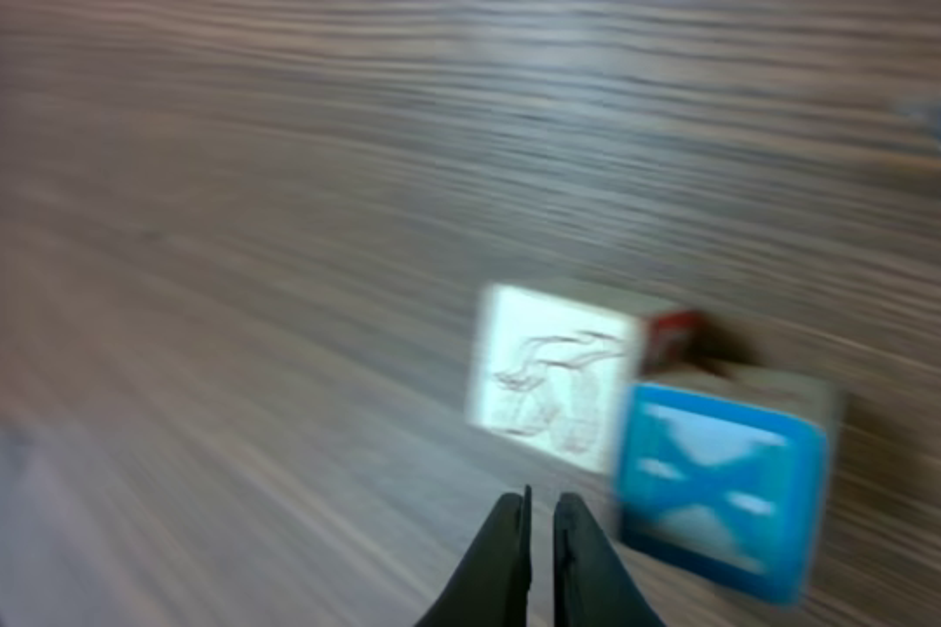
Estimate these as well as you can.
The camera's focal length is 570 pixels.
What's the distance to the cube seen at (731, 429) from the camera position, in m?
0.09 metres
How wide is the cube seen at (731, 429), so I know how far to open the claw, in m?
0.03 metres
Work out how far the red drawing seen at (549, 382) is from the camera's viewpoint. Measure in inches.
4 inches
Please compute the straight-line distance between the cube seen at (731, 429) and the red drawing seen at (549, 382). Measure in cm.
3 centimetres
